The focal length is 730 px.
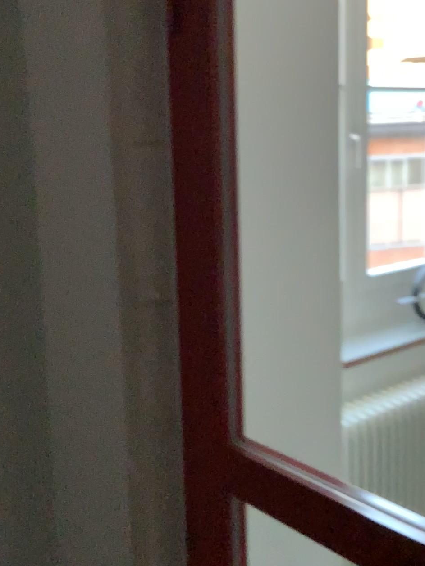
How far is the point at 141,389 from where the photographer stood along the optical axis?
59.0 inches

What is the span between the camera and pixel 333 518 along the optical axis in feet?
3.81

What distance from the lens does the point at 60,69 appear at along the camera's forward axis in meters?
1.57

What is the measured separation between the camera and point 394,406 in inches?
99.6

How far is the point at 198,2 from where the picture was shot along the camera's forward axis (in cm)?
124

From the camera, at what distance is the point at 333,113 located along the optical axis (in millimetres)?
1825

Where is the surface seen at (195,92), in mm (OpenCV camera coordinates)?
(-31, -344, 1299)

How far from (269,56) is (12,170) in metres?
0.66

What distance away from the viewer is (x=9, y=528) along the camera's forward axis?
181 centimetres

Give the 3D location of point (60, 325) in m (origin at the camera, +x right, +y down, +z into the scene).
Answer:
(-0.36, 0.10, 1.74)

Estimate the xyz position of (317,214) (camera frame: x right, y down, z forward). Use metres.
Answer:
(0.26, -0.17, 1.82)

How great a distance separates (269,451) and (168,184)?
53 centimetres

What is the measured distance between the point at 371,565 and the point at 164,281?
0.61 metres

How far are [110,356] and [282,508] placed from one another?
1.60ft

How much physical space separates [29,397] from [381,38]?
3.18m

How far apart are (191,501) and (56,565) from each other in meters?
0.66

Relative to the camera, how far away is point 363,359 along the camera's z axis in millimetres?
2667

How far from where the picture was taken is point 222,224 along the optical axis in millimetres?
1279
